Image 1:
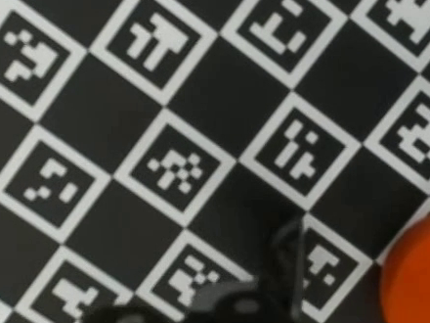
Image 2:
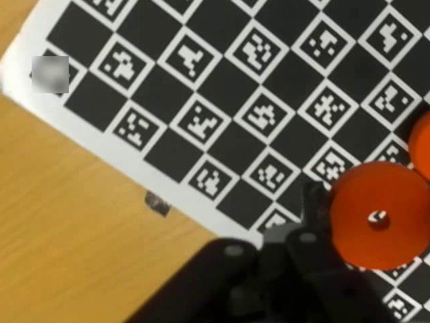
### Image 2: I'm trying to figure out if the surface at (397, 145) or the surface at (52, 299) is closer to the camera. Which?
The surface at (397, 145) is closer to the camera.

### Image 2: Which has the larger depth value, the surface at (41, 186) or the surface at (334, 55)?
The surface at (41, 186) is farther.

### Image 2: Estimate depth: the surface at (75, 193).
I'd estimate 10.4 inches.

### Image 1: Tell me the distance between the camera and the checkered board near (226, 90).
About 6.2 inches.

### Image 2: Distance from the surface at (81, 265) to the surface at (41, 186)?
I get 2.0 inches.

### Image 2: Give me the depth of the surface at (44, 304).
Close to 11.8 inches.

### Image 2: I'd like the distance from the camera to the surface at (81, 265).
The depth is 11.2 inches.

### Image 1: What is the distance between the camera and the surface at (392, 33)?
That's 6.0 inches.

